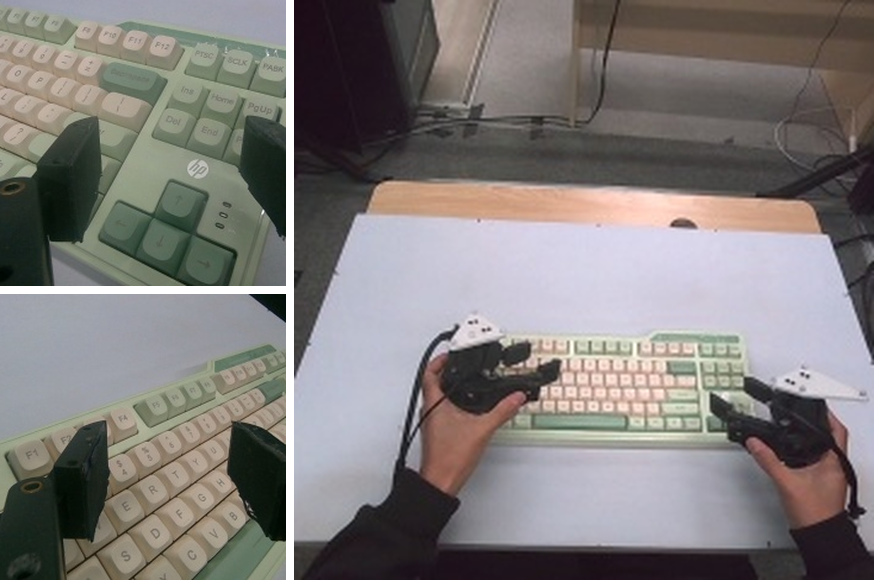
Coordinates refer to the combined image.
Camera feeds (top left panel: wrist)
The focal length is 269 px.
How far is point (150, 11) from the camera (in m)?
0.249
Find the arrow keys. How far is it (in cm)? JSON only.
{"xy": [163, 227], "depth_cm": 11.1}
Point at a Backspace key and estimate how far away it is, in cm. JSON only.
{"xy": [132, 79], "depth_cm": 15.3}
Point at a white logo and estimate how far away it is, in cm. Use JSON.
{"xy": [197, 169], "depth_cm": 12.7}
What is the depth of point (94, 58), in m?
0.165
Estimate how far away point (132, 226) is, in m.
0.112
